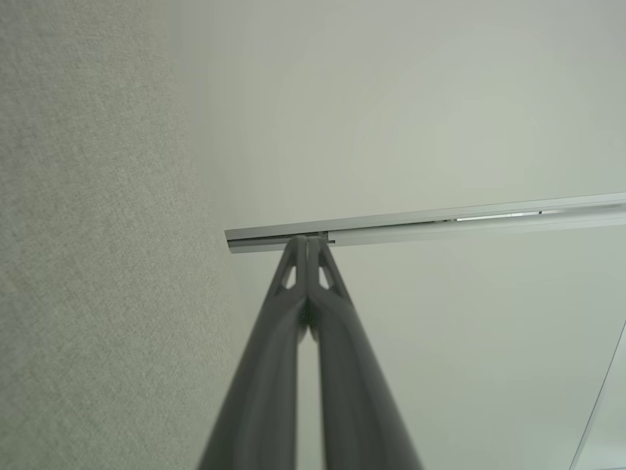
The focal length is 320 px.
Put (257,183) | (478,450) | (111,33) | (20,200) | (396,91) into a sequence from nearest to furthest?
(20,200) < (111,33) < (396,91) < (257,183) < (478,450)

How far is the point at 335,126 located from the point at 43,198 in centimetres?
54.9

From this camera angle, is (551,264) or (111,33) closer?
(111,33)

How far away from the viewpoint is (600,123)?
60.6 cm

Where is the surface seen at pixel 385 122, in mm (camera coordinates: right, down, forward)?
(145, -226, 631)

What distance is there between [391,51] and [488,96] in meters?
0.207

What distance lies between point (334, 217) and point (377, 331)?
365mm

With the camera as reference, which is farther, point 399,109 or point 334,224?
point 334,224

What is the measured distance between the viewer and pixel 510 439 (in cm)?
106.5

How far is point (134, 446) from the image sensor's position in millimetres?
213

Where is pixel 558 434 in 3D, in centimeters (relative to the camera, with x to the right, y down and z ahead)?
(81.9, 66.6, 103.9)

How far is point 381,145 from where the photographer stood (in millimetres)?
654

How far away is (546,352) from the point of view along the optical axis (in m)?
0.886

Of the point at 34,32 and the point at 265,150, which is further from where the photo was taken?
the point at 265,150

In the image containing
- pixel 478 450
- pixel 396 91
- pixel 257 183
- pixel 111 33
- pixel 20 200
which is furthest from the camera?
pixel 478 450

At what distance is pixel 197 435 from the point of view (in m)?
0.294

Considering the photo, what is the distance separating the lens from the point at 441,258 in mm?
780

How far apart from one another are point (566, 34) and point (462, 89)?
0.196m

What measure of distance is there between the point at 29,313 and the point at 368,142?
604 millimetres

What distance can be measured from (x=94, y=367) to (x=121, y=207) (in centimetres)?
10.5

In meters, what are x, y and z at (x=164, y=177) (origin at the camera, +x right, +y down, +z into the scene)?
(-0.135, -0.053, 0.291)

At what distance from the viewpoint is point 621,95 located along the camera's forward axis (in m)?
0.579

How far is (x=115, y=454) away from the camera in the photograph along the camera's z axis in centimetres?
19.6
